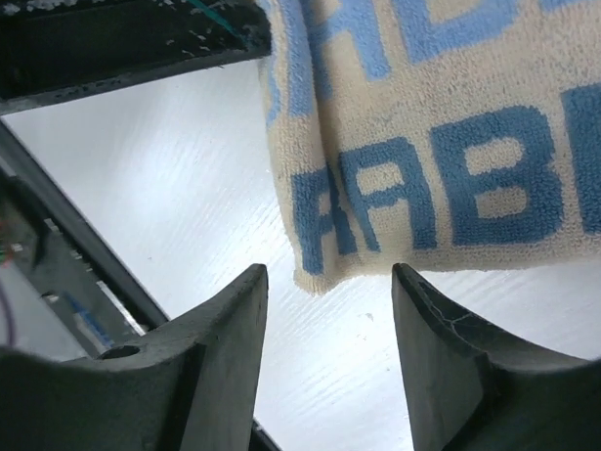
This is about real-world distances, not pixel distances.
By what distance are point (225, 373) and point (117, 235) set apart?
247mm

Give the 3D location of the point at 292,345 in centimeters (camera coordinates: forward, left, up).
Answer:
(24.3, 0.4, -6.9)

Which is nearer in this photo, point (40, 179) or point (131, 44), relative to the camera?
point (131, 44)

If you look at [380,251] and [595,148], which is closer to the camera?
[595,148]

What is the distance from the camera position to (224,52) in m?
0.13

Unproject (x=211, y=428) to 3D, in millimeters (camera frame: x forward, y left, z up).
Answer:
(81, 17, -38)

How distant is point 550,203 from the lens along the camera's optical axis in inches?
4.62

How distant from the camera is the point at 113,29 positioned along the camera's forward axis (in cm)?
12.3

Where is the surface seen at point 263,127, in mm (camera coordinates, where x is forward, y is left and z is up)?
(194, 16, 44)

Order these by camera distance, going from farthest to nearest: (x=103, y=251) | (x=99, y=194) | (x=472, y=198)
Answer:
(x=103, y=251) > (x=99, y=194) > (x=472, y=198)

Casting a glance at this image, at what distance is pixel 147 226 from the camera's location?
282 millimetres

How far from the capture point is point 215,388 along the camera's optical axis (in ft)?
0.27

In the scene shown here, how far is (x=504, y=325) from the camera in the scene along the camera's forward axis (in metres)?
0.16

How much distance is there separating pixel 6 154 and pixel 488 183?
0.39 m

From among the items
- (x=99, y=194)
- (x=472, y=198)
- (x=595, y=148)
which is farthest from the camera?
(x=99, y=194)

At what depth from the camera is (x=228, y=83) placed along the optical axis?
19.7 cm

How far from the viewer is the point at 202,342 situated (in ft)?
0.27

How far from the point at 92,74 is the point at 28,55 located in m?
0.01

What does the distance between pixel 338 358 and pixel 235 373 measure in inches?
5.36

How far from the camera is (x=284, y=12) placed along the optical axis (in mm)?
129

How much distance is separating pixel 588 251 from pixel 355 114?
3.31 inches

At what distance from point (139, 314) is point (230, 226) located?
15.4 cm

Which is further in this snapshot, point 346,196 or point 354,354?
point 354,354
